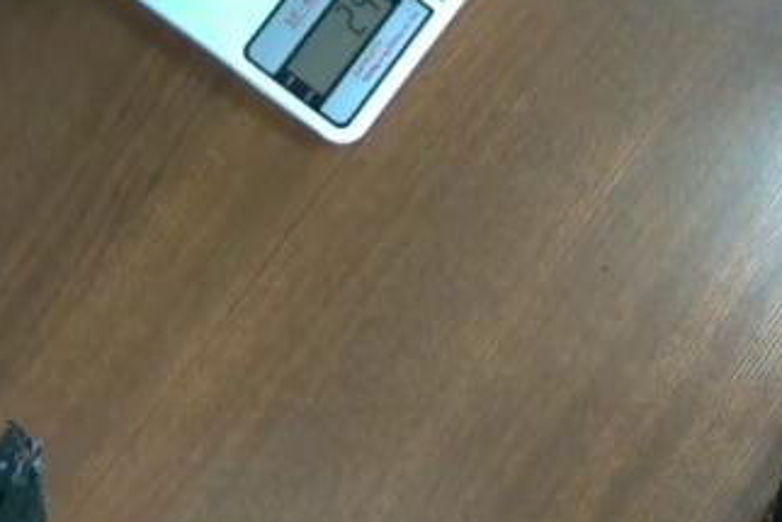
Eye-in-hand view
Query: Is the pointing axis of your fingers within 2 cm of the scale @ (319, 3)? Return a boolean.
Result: False
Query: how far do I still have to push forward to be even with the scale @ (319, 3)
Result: 11.0 in
